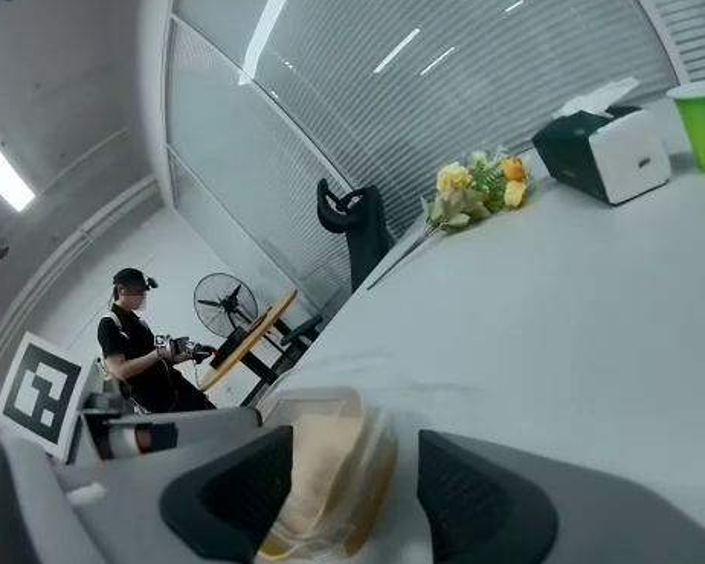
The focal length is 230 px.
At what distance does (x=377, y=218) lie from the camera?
1.823ft

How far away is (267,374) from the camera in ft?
4.334

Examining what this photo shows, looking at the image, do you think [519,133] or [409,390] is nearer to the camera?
[409,390]

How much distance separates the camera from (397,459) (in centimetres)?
11.7

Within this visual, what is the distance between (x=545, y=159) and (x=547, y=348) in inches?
11.36

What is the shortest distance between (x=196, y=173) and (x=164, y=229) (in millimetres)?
1234

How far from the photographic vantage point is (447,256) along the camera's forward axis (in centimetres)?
31.2

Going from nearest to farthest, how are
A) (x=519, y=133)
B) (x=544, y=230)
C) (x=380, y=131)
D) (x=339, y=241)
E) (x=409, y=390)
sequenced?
(x=409, y=390), (x=544, y=230), (x=519, y=133), (x=380, y=131), (x=339, y=241)

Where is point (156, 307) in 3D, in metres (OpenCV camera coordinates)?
(-2.131, 0.200, 2.063)

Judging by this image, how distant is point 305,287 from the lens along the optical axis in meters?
1.750

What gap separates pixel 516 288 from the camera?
171 mm

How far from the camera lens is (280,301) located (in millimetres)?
1537

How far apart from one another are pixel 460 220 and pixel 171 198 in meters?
2.860

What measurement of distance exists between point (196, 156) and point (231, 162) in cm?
44.2

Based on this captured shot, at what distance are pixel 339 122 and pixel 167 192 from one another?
7.688ft

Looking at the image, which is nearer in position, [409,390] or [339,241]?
[409,390]

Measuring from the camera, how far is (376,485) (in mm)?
97

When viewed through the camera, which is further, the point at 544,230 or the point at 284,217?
the point at 284,217

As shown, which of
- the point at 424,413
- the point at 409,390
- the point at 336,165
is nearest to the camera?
the point at 424,413

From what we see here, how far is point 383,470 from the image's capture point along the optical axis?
10.5cm

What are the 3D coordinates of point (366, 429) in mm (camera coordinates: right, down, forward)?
(8, 83, 114)

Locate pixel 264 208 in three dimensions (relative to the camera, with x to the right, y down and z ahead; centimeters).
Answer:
(-52.8, -46.0, 135.5)

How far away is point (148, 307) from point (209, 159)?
70.80 inches
